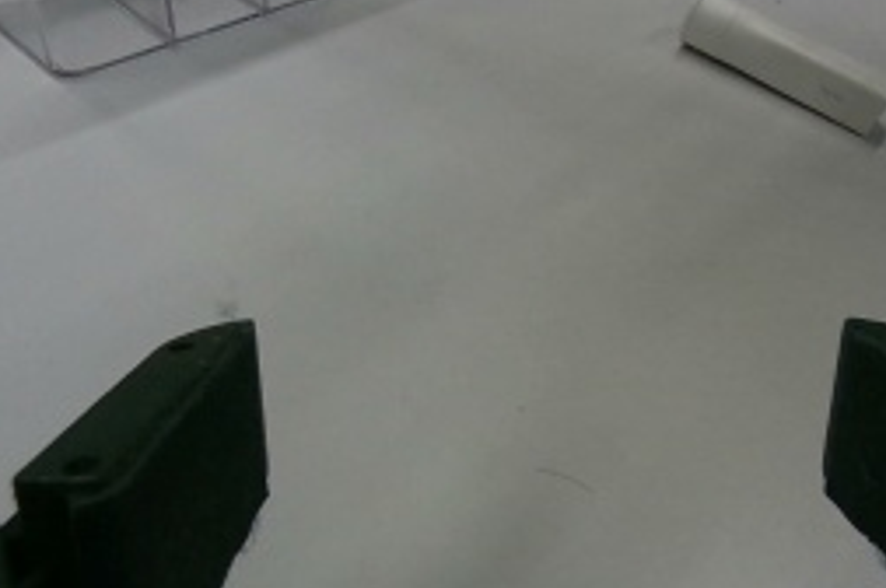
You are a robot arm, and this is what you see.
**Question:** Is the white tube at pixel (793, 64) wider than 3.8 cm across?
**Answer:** No

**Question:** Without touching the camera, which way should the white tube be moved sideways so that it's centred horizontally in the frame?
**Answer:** Left

